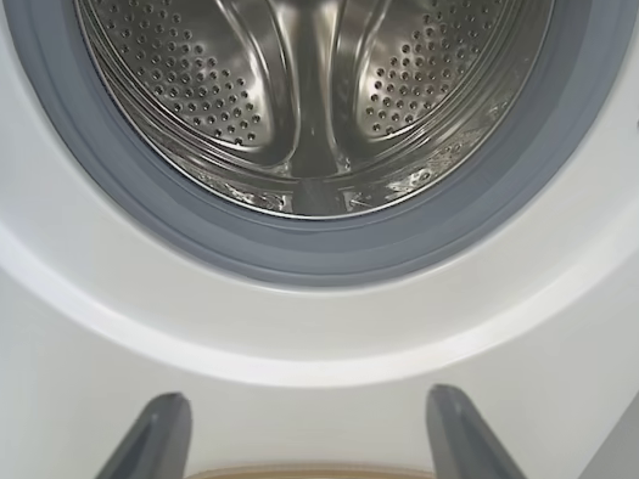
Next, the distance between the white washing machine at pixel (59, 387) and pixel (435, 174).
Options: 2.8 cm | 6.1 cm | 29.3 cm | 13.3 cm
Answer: 29.3 cm
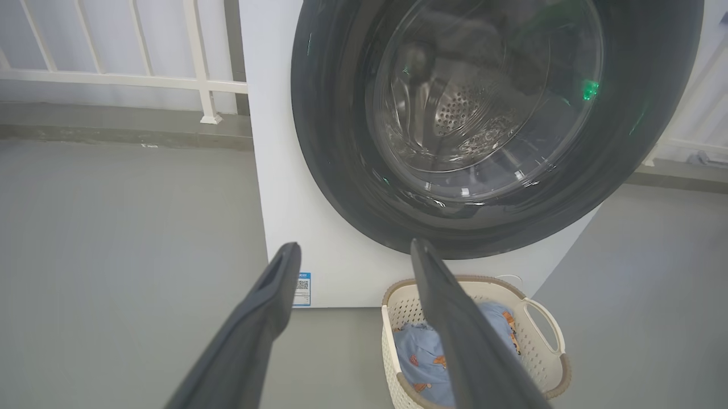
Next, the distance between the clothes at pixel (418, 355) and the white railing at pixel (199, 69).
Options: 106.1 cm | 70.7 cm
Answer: 106.1 cm
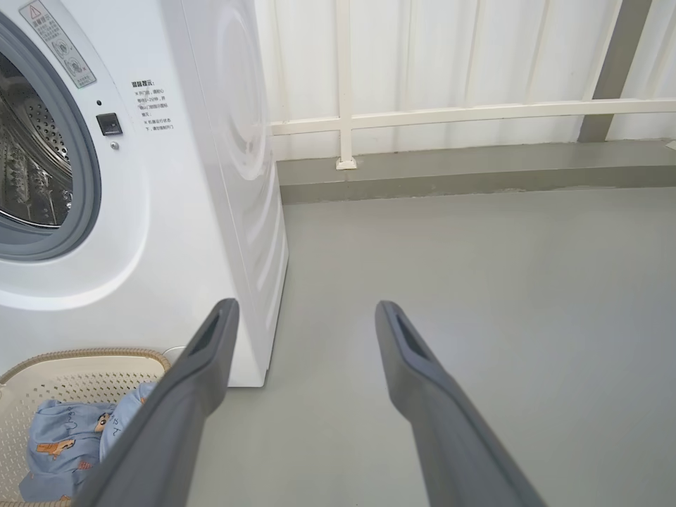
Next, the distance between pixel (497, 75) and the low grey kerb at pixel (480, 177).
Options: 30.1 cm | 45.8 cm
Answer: 30.1 cm
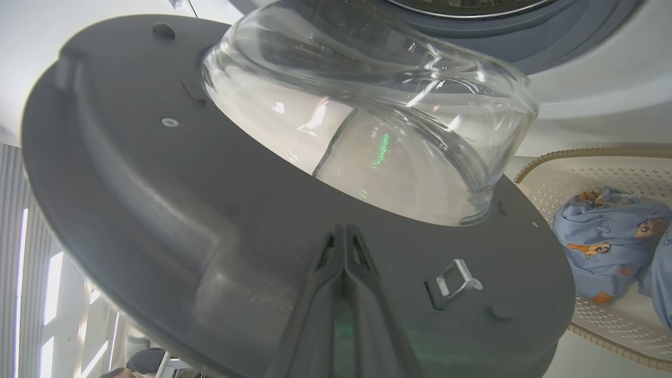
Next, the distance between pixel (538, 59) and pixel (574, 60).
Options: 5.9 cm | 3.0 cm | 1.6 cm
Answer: 3.0 cm
